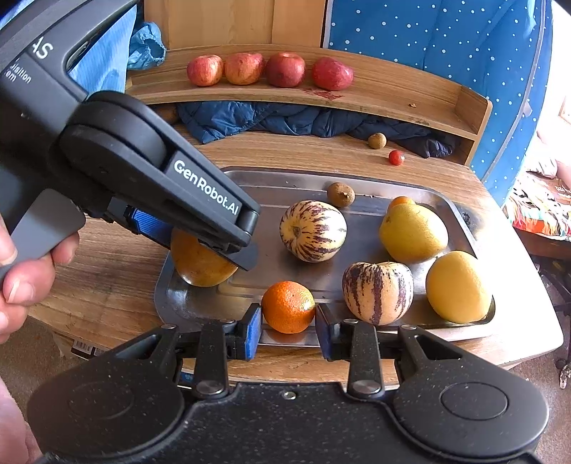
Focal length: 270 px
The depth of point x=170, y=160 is 77 mm.
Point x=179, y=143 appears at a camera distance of 77 mm.
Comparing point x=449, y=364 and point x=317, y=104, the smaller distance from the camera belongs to point x=449, y=364.
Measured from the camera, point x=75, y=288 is 186 mm away.
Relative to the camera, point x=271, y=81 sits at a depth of 371 mm.
